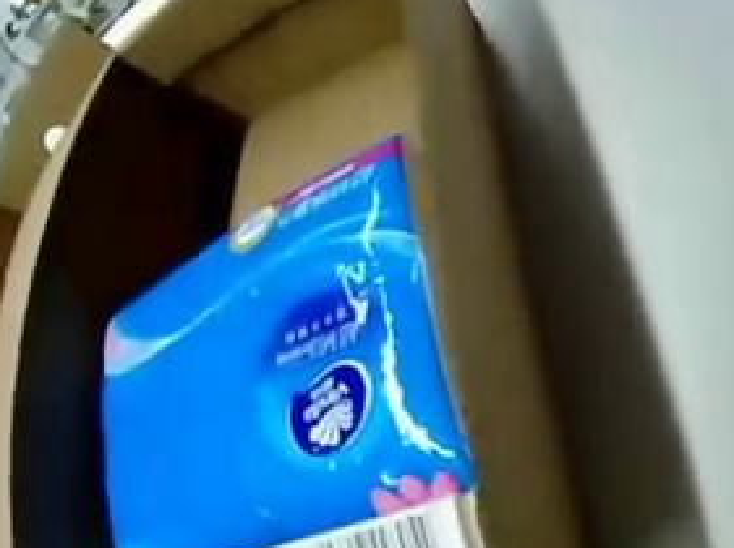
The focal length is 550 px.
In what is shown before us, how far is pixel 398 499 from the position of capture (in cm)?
10.3

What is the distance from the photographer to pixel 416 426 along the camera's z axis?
0.356 ft

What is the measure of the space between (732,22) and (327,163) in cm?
18.1

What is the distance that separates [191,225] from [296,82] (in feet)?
0.29

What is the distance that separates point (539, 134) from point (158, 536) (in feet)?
0.60

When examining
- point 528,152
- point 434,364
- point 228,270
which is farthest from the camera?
point 528,152

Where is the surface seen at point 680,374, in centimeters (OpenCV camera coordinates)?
(8.7, 2.7, 13.5)

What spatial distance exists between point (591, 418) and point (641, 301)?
39mm

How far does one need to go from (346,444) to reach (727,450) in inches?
4.00

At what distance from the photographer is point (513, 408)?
10.7cm

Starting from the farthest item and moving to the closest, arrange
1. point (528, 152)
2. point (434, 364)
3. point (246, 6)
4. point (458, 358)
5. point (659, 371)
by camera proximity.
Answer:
point (246, 6)
point (528, 152)
point (659, 371)
point (434, 364)
point (458, 358)

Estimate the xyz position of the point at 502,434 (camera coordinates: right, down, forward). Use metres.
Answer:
(0.024, 0.029, 0.095)

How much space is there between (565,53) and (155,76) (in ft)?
0.65

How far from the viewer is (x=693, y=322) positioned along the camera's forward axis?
0.456 feet

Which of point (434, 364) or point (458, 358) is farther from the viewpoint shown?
point (434, 364)

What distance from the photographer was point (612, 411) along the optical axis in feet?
0.46

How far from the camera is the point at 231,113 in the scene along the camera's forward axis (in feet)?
0.97

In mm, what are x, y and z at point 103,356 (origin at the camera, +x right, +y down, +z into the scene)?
(-104, 24, 194)

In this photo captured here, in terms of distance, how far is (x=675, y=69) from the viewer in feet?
0.59

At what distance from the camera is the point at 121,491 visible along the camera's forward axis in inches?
6.21

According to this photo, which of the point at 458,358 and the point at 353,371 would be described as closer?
the point at 458,358

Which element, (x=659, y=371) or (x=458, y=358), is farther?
(x=659, y=371)

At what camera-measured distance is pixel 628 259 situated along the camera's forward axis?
0.16 metres
